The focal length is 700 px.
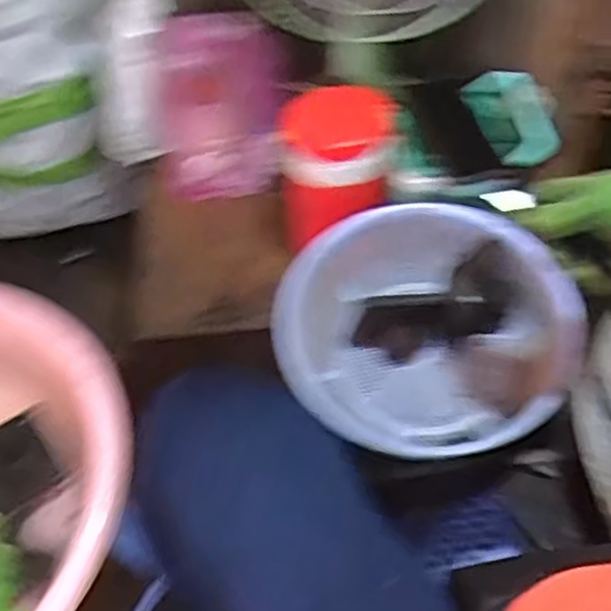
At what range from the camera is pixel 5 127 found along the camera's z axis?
1260 mm

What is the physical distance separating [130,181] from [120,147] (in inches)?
11.49

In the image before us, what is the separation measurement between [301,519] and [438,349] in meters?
0.241

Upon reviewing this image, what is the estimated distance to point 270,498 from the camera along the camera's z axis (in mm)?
778

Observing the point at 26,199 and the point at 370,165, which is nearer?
the point at 370,165

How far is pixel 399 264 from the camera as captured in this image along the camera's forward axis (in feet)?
2.534

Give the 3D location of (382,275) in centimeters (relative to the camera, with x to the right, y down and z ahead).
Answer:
(8.4, -3.3, 76.7)

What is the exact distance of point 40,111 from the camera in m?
1.217

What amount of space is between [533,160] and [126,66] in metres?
0.559

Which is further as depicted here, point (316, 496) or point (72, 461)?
point (316, 496)

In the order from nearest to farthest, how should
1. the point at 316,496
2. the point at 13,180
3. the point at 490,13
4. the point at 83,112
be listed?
1. the point at 316,496
2. the point at 490,13
3. the point at 83,112
4. the point at 13,180

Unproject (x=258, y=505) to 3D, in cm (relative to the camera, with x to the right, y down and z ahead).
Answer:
(-5.2, 21.9, 77.3)

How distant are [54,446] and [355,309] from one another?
1.118 feet

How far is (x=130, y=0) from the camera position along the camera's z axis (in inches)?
35.41

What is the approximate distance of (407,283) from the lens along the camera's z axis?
0.769 m

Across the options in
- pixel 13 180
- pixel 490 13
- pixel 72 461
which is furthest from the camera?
pixel 13 180

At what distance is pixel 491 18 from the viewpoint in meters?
1.053

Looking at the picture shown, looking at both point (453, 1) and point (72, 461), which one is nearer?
point (72, 461)

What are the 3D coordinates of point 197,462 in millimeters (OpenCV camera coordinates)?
(-119, 173, 775)

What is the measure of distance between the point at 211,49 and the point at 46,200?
0.679 m

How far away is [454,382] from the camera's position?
28.03 inches

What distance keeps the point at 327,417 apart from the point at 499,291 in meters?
0.241

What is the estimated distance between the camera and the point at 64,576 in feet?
1.984
